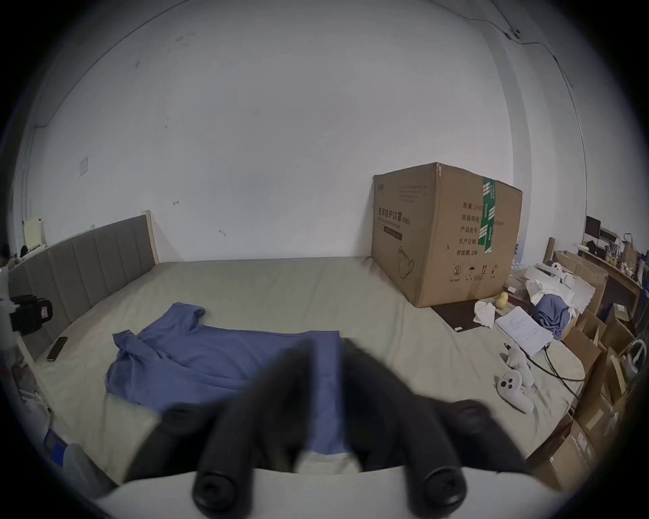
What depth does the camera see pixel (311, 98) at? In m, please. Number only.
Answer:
0.855
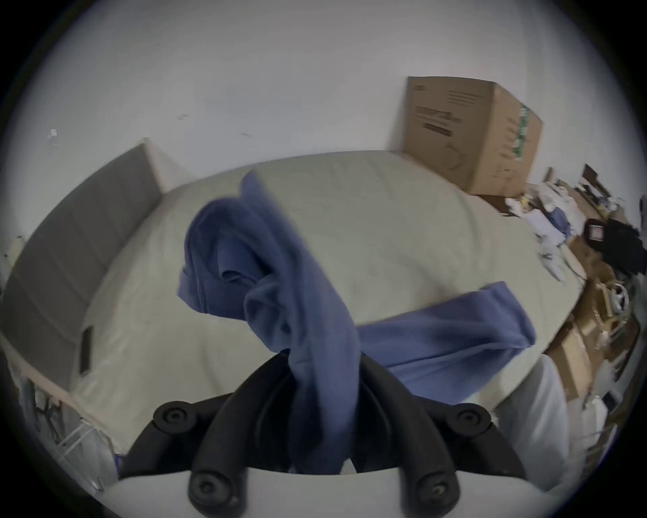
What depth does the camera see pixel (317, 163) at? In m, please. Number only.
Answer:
0.842
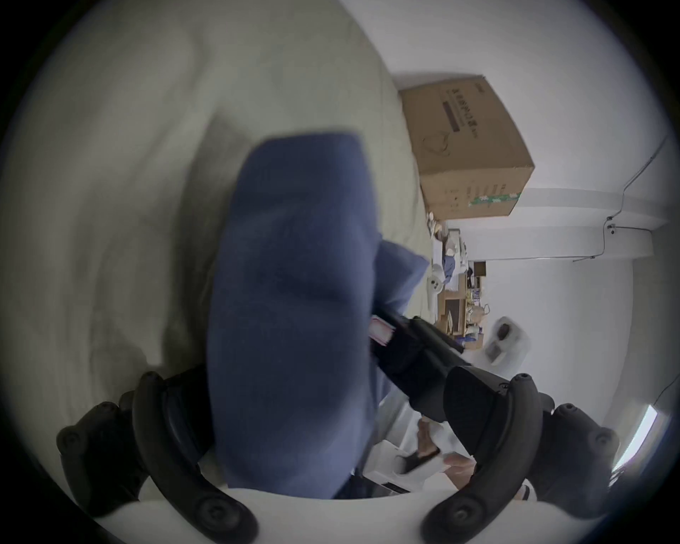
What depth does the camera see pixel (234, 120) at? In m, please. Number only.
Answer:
0.076
